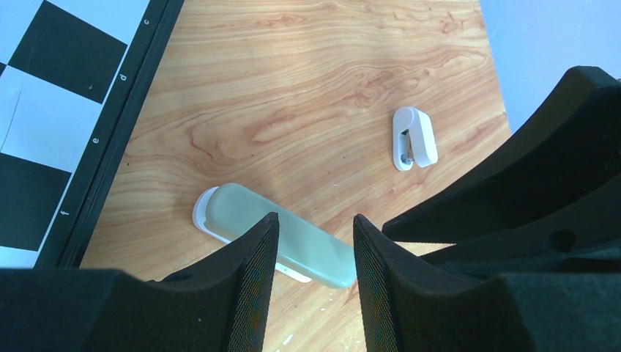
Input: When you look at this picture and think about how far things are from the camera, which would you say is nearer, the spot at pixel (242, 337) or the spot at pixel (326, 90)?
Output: When the spot at pixel (242, 337) and the spot at pixel (326, 90) are compared by distance to the camera, the closer is the spot at pixel (242, 337).
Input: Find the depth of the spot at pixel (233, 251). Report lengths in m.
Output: The camera's distance to the spot at pixel (233, 251) comes out to 0.094 metres.
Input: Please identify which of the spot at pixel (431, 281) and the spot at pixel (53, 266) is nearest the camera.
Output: Looking at the spot at pixel (431, 281) and the spot at pixel (53, 266), what sits nearer the lens is the spot at pixel (431, 281).
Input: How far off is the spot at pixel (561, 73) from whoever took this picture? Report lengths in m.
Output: The scene depth at the spot at pixel (561, 73) is 0.556 metres.
